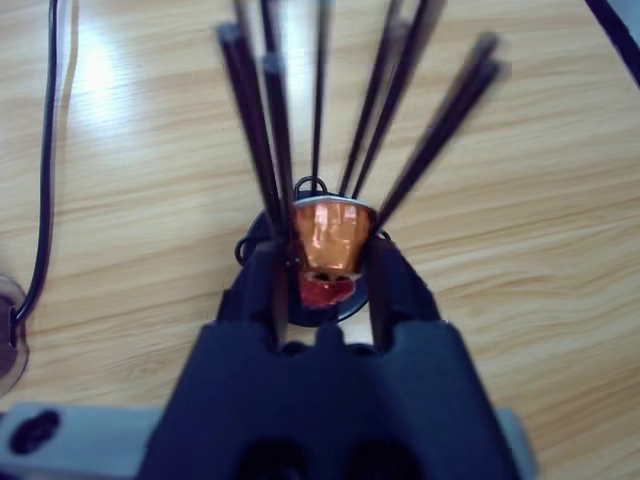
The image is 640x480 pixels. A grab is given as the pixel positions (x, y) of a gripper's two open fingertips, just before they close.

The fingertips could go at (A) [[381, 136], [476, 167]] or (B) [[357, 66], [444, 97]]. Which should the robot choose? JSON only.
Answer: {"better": "A", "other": "slips"}

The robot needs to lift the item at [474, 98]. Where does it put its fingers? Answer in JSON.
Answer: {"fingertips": [[390, 129], [466, 178]]}

